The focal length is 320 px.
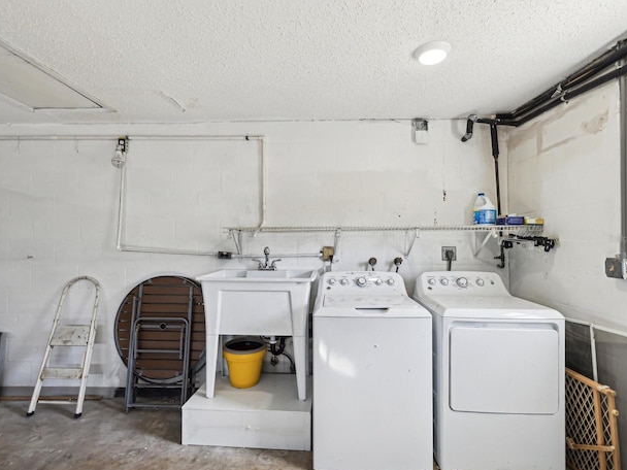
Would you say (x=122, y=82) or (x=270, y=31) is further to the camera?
(x=122, y=82)

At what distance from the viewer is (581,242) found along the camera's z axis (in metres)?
1.74

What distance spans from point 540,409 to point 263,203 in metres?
2.12

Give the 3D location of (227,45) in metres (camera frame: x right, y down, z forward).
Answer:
(-0.42, -0.92, 1.55)

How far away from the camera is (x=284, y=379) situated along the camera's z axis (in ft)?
7.56

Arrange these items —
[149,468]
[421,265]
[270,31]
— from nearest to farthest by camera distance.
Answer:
[270,31] → [149,468] → [421,265]

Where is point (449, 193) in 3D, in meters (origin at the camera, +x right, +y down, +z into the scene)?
(1.05, -0.32, 2.44)

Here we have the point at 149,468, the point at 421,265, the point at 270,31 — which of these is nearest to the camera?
the point at 270,31

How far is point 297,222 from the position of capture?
2480mm

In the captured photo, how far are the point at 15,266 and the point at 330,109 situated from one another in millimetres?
2774

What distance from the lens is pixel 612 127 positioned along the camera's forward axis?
1563 millimetres

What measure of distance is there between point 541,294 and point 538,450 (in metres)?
0.91

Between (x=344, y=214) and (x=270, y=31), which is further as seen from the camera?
(x=344, y=214)

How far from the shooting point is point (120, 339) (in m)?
2.46

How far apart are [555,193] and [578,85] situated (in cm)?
61

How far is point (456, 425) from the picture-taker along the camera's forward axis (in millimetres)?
1641

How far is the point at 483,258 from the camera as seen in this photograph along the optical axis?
7.89ft

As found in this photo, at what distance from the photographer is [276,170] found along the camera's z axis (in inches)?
98.8

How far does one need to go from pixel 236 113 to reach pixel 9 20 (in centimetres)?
124

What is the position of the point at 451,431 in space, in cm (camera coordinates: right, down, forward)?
(73, 103, 164)

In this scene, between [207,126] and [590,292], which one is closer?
[590,292]

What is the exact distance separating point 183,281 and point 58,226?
1122 millimetres

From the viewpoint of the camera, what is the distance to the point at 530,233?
206cm
